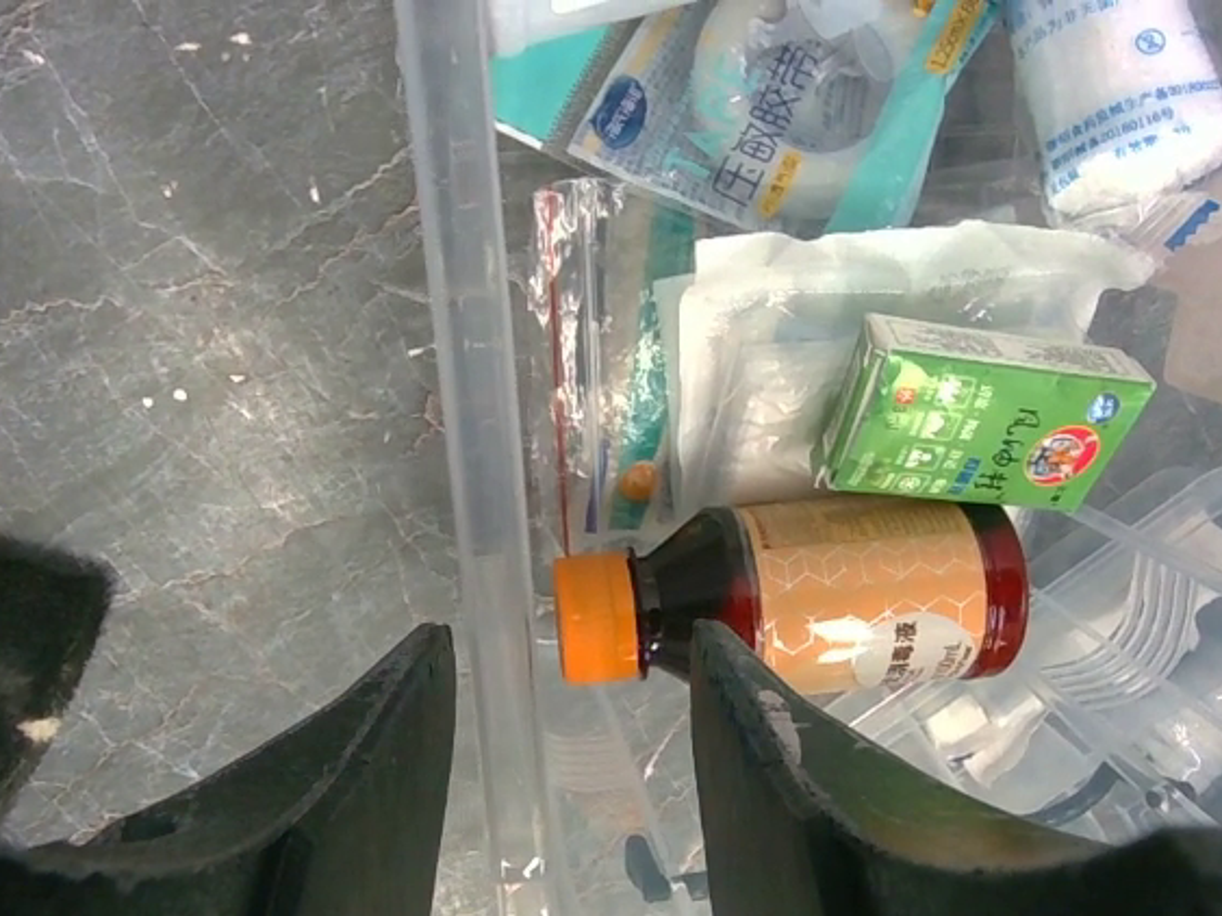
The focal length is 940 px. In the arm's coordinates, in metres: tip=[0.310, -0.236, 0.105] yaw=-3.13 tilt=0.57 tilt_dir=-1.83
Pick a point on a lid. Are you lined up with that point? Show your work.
Lid: at (595, 598)
Where the gripper would land: (509, 477)
Error right in the image ≈ 0.012 m
Error up in the image ≈ -0.010 m
Image right, in the arm's axes = (cos(yaw), sin(yaw)) = (cos(-3.13), sin(-3.13)) = (-1.000, -0.012)
Image up, in the arm's axes = (-sin(yaw), cos(yaw)) = (0.012, -1.000)
Move = error right · image right + error up · image up = 0.012 · (-1.000, -0.012) + (-0.010) · (0.012, -1.000) = (-0.012, 0.010) m
New position = tip + move = (0.310, -0.236) + (-0.012, 0.010) = (0.298, -0.226) m
Distance to move = √((-0.012)² + 0.010²) = 0.016 m
Lined up (within 0.02 m)? 0.016 < 0.02, so yes
